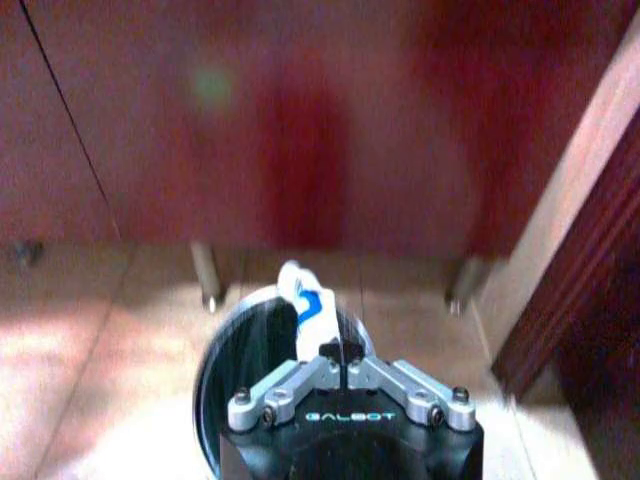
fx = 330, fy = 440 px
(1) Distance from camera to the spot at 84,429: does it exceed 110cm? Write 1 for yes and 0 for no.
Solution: 0
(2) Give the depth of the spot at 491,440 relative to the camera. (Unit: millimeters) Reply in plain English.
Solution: Along the camera's viewing axis, the spot at 491,440 is 659mm out.
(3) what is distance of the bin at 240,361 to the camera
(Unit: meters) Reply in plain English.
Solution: Looking through the camera, the bin at 240,361 is about 0.500m away.
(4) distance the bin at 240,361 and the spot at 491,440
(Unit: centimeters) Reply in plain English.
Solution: The distance of the bin at 240,361 from the spot at 491,440 is about 52.0cm.
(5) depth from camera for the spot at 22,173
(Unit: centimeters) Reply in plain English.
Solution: From the viewpoint of this photo, the spot at 22,173 is 56.1cm away.
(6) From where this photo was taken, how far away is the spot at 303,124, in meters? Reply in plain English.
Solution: From the viewpoint of this photo, the spot at 303,124 is 0.517m away.
